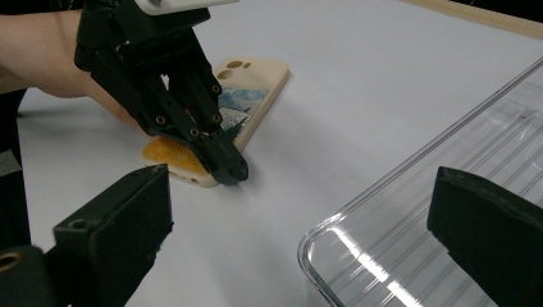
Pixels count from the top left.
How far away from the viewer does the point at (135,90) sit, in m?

Depth: 0.167 meters.

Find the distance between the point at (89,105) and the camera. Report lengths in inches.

The point at (89,105) sits about 12.4 inches away.

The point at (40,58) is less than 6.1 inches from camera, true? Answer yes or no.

no

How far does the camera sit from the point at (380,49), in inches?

Its depth is about 12.4 inches.

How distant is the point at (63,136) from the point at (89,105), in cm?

Just about 4.9 centimeters.

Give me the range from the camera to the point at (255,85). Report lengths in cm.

28.1 centimeters or so.

